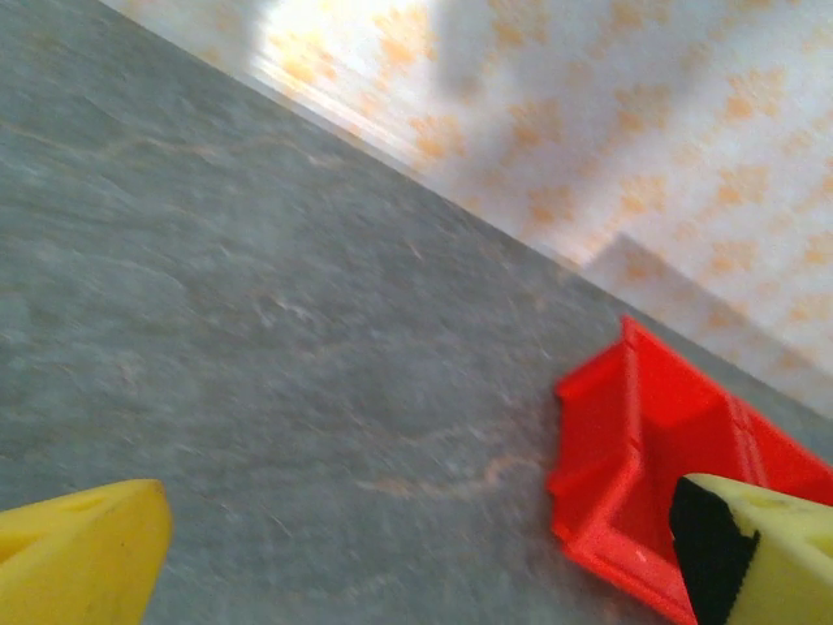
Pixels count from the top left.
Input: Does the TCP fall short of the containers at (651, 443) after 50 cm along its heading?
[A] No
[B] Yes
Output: [A] No
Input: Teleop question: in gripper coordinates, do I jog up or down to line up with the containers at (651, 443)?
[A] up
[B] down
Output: [B] down
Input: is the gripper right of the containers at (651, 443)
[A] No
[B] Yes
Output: [A] No
